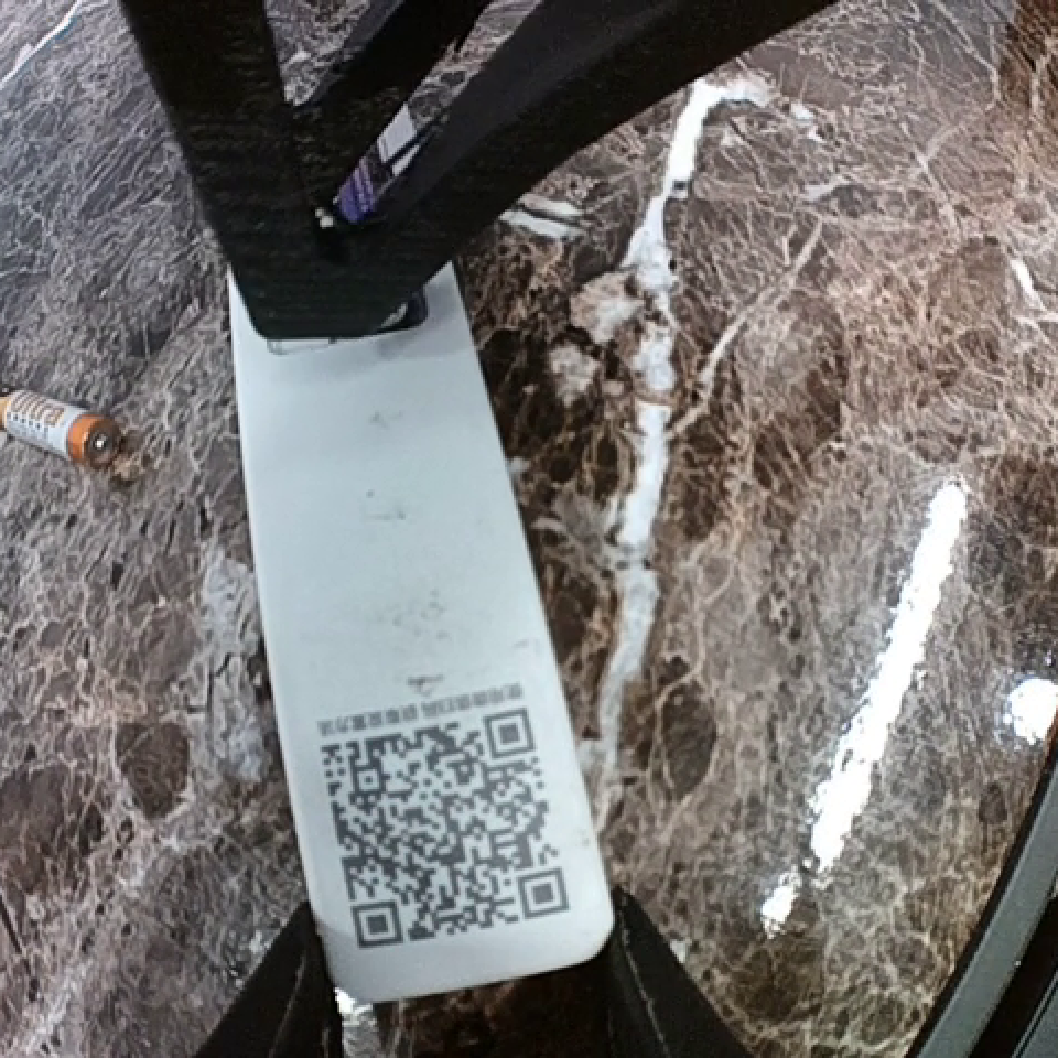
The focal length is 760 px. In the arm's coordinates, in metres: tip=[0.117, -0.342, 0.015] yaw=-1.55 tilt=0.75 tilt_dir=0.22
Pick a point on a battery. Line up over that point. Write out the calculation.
Battery: at (80, 435)
Going straight down, the gripper lands at: (468, 932)
Gap right in the picture ≈ -0.071 m
Gap up in the picture ≈ 0.081 m
Picture right, in the arm's axes = (cos(yaw), sin(yaw)) = (cos(-1.55), sin(-1.55)) = (0.021, -1.000)
Picture up, in the arm's axes = (-sin(yaw), cos(yaw)) = (1.000, 0.021)
Move = gap right × picture right + gap up × picture up = -0.071 × (0.021, -1.000) + 0.081 × (1.000, 0.021) = (0.080, 0.073) m
New position = tip + move = (0.117, -0.342) + (0.080, 0.073) = (0.197, -0.269) m
Distance to move = √(0.080² + 0.073²) = 0.108 m
Lined up before the move (within 0.02 m)? 0.108 ≥ 0.02, so no
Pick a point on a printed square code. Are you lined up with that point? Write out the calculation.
Printed square code: at (437, 805)
Going straight down, the gripper lands at: (468, 932)
Gap right in the picture ≈ -0.001 m
Gap up in the picture ≈ 0.018 m
Picture right, in the arm's axes = (cos(yaw), sin(yaw)) = (cos(-1.55), sin(-1.55)) = (0.021, -1.000)
Picture up, in the arm's axes = (-sin(yaw), cos(yaw)) = (1.000, 0.021)
Move = gap right × picture right + gap up × picture up = -0.001 × (0.021, -1.000) + 0.018 × (1.000, 0.021) = (0.018, 0.001) m
New position = tip + move = (0.117, -0.342) + (0.018, 0.001) = (0.135, -0.341) m
Distance to move = √(0.018² + 0.001²) = 0.018 m
Lined up (within 0.02 m)? 0.018 < 0.02, so yes
